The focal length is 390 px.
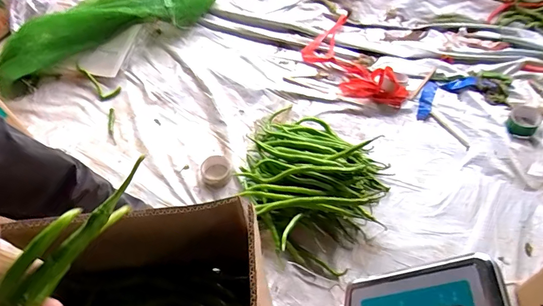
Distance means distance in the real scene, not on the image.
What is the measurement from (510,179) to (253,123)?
0.79 metres

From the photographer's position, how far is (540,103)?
1208mm

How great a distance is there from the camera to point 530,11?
54.51 inches

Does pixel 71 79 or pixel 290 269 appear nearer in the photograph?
pixel 290 269

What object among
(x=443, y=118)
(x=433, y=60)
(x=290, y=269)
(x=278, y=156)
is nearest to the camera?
(x=290, y=269)

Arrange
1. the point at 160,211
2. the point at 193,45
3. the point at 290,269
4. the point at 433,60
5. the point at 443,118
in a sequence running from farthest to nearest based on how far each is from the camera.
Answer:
1. the point at 193,45
2. the point at 433,60
3. the point at 443,118
4. the point at 290,269
5. the point at 160,211

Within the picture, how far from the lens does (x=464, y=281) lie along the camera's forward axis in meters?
0.31

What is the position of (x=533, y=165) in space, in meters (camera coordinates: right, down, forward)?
(0.756, 0.036, 1.099)

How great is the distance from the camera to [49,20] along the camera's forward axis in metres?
1.48

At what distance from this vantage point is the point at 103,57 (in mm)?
1471

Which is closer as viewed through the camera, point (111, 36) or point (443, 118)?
point (443, 118)

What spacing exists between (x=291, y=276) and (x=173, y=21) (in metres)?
1.02

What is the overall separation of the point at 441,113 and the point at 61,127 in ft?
4.14

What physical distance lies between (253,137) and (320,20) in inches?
23.51

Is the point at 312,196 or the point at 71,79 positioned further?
the point at 71,79

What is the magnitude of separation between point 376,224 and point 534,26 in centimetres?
97.4

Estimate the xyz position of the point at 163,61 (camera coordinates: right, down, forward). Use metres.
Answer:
(-0.407, -0.344, 1.479)

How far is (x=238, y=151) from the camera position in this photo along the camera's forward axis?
1.23 metres

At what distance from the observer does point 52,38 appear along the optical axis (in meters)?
1.47

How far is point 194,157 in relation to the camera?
122.5 centimetres

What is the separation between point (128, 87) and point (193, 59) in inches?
10.12

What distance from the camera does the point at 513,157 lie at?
113.3 cm

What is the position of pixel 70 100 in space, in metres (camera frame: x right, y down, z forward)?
(-0.727, -0.190, 1.436)
